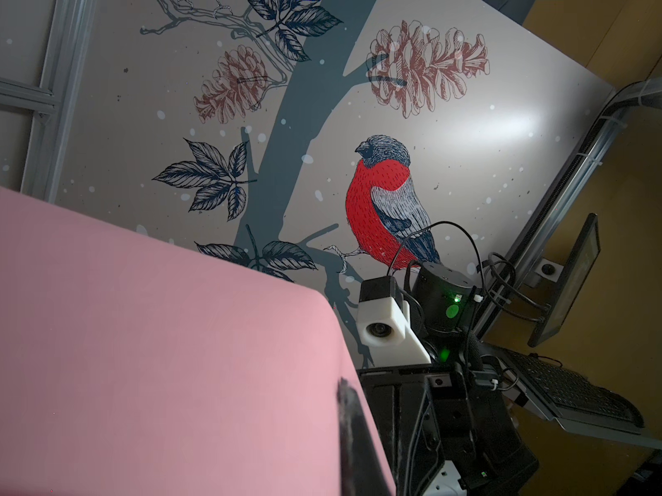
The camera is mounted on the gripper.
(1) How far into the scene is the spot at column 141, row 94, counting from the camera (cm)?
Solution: I'd estimate 57.9 cm.
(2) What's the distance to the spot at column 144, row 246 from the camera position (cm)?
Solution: The depth is 8.3 cm.
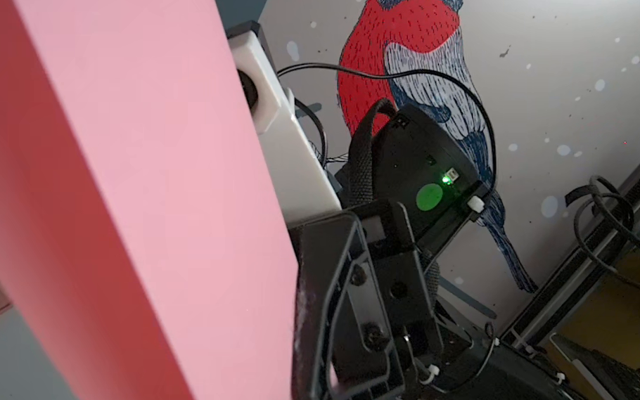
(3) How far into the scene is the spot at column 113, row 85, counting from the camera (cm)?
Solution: I'd estimate 5.7 cm.
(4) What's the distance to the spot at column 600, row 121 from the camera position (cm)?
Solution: The depth is 64.5 cm.
